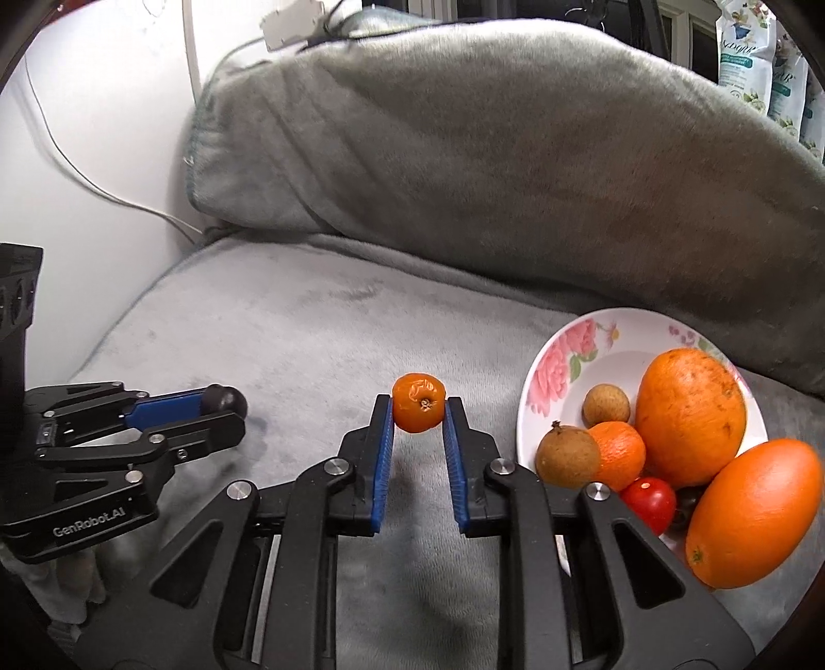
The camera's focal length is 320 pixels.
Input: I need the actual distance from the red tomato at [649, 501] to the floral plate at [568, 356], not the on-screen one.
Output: A string stretched from the red tomato at [649, 501] to the floral plate at [568, 356] would measure 91 mm.
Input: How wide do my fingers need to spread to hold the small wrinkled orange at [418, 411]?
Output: The small wrinkled orange at [418, 411] measures 19 mm across.
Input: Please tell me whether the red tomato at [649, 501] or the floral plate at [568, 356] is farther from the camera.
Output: Comparing how far the red tomato at [649, 501] and the floral plate at [568, 356] are from the camera, the farther is the floral plate.
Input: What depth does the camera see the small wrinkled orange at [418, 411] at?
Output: The small wrinkled orange at [418, 411] lies at roughly 113 mm from the camera.
